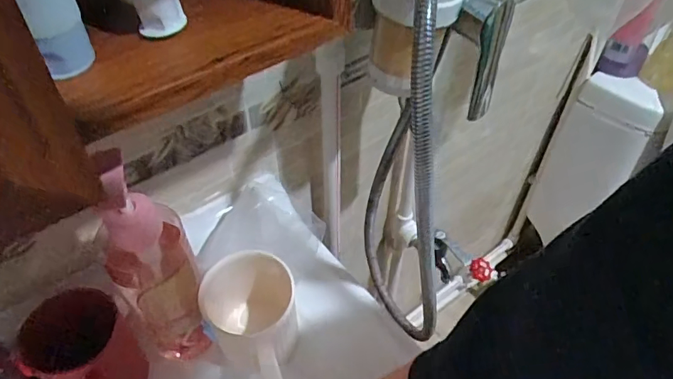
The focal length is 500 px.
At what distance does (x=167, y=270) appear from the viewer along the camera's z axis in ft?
1.347

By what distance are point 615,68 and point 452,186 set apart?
348 mm

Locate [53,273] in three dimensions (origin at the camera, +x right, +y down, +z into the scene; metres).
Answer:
(-0.258, 0.077, 0.453)

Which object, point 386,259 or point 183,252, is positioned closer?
point 183,252

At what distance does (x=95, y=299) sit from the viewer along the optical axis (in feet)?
1.363

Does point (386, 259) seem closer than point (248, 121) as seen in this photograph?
No

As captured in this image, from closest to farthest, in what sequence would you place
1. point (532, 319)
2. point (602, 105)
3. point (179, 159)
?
point (532, 319)
point (179, 159)
point (602, 105)

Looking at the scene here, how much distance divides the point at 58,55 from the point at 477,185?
861 mm

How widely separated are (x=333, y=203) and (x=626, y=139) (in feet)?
1.941

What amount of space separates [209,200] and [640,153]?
30.72 inches

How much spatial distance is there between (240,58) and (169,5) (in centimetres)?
5.3

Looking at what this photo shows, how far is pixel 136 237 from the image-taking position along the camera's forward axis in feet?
1.225

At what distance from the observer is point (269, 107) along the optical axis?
1.622 ft

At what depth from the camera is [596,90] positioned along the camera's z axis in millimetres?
883

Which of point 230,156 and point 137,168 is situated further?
point 230,156

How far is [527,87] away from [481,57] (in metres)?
0.464

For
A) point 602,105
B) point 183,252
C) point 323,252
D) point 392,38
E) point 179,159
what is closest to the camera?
point 392,38

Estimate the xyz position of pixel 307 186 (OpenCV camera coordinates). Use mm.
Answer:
(-34, -3, 596)

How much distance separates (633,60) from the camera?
0.869 m

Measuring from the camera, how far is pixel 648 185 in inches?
8.97

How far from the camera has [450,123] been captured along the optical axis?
2.371 feet

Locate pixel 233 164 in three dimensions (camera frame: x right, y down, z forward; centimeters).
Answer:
(-10.6, -2.6, 51.7)

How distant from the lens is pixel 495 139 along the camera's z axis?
899 millimetres
